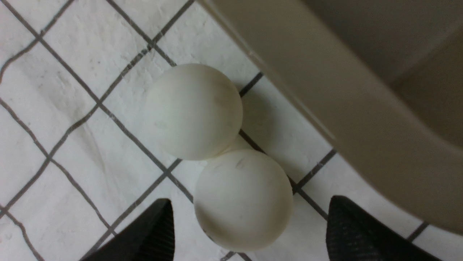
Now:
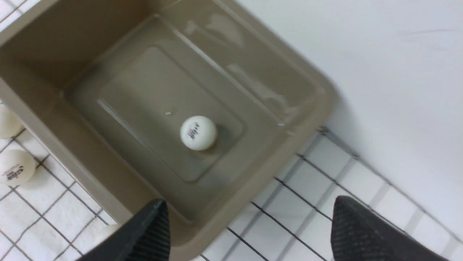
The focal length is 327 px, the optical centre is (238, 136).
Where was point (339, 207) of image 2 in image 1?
on the gripper
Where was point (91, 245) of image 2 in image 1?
[139, 106]
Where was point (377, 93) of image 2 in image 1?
out of view
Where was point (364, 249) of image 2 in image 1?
on the gripper
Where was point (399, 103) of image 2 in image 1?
out of view
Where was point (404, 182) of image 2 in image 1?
out of view
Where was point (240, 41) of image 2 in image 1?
out of view
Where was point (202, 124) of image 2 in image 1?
out of view
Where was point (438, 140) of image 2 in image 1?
out of view
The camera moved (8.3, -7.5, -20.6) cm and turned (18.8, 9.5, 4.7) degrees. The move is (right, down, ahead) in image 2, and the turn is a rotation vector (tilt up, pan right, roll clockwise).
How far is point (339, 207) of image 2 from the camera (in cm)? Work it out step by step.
In image 1: it moves with the camera, so can't triangulate
Depth ≈ 10.6 cm
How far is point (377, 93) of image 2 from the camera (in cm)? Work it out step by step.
In image 1: out of view, so can't triangulate
Depth ≈ 28.3 cm
